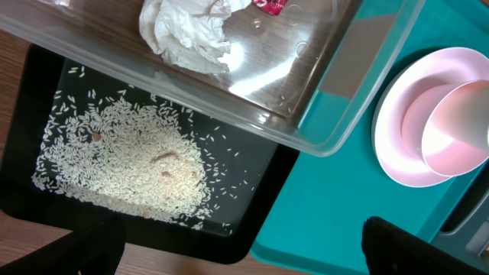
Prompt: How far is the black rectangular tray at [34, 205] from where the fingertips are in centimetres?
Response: 29.9 cm

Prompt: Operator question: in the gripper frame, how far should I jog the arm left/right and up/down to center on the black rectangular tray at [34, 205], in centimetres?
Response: left 23.6 cm; down 11.7 cm

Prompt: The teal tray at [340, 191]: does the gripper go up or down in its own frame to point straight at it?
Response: down

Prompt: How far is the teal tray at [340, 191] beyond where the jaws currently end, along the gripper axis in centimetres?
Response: 21.2 cm

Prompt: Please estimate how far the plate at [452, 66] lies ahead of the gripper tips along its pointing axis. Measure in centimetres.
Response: 24.5 cm

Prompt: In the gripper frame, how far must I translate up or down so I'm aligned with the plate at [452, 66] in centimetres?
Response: up 1.8 cm

